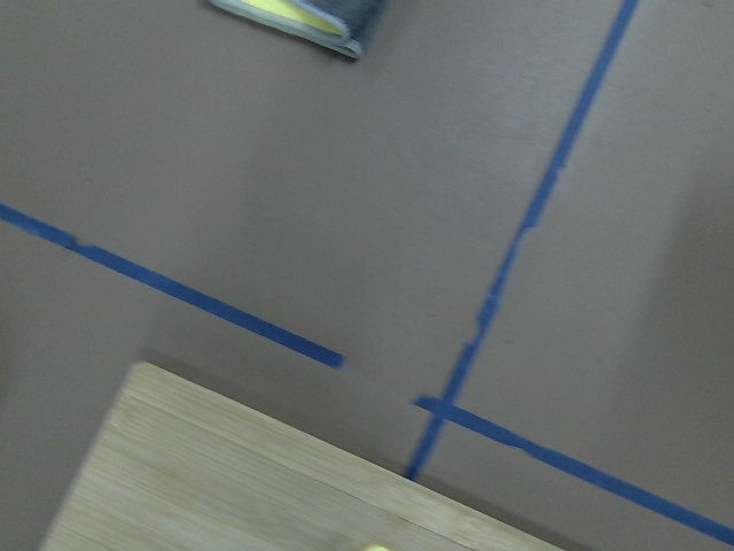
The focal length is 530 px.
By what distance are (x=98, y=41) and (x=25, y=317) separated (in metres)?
0.191

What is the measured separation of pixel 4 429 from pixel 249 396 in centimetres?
15.8

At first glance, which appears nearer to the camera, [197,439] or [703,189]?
[197,439]

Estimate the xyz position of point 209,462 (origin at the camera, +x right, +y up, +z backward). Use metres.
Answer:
(-0.099, -0.117, -0.328)

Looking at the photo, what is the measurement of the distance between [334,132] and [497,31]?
131 millimetres

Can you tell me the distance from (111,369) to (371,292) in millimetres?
175

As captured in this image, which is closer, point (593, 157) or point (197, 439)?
point (197, 439)

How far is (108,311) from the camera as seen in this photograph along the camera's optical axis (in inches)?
13.71

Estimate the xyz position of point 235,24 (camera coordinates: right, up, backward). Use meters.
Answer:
(-0.090, 0.169, -0.360)

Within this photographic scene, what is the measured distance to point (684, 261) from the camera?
35.3 cm

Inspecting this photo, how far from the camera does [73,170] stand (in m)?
0.354

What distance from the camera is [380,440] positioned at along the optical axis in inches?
13.55

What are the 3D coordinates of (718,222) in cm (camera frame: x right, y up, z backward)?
(23.5, 3.5, -35.5)

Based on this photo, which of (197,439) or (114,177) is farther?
(114,177)

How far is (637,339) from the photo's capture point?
0.350 meters

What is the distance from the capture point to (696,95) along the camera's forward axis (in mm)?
360

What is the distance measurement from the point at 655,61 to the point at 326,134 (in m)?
0.230

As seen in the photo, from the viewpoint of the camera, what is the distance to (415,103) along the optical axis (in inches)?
14.07

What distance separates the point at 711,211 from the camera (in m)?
0.355

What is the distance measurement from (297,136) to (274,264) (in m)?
0.088

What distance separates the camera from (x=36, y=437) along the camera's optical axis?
1.104ft
